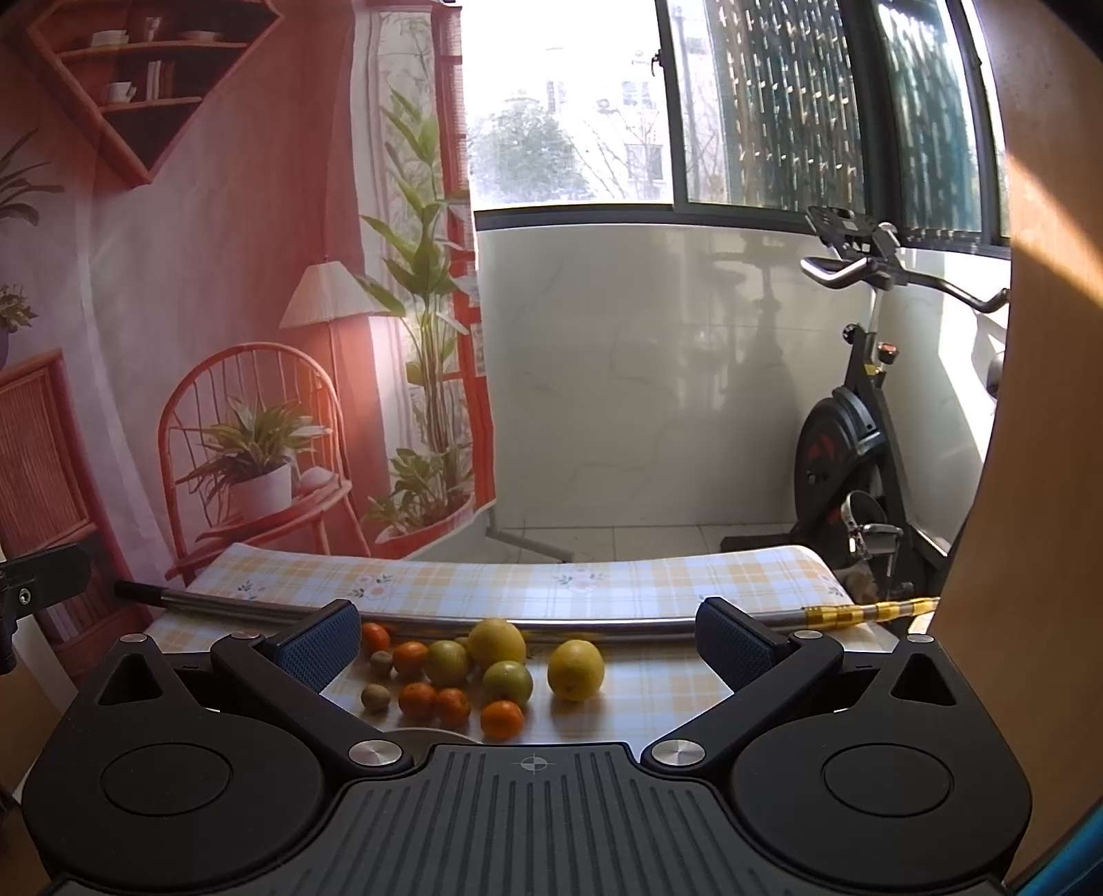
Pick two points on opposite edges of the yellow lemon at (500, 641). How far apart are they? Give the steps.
Real span ~ 5.8 cm
Endpoints: (466, 649), (523, 637)
Apparent span = sqrt((523 - 466)**2 + (649 - 637)**2) = 58 px
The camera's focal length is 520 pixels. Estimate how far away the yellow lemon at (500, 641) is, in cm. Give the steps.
Distance = focal length * real span / apparent span = 520 * 5.8 / 58 = 52.0 cm
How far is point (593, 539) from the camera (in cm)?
164.4
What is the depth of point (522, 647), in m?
0.49
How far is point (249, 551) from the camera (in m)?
0.75
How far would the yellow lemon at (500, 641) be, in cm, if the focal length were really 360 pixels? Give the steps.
Distance = focal length * real span / apparent span = 360 * 5.8 / 58 = 36.0 cm
